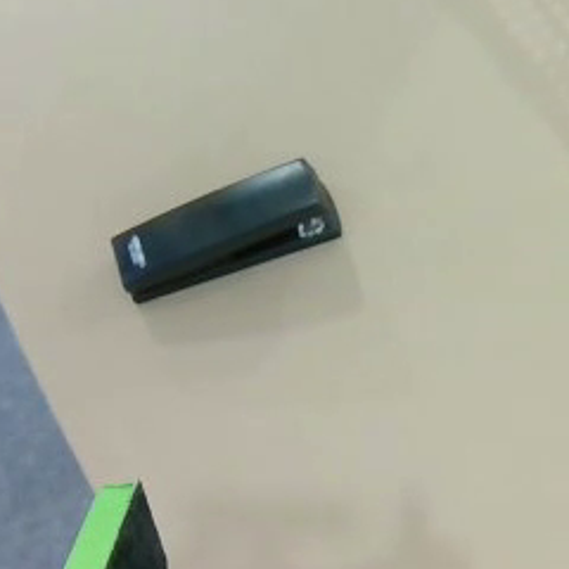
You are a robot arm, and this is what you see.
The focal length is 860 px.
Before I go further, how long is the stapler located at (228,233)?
115 millimeters
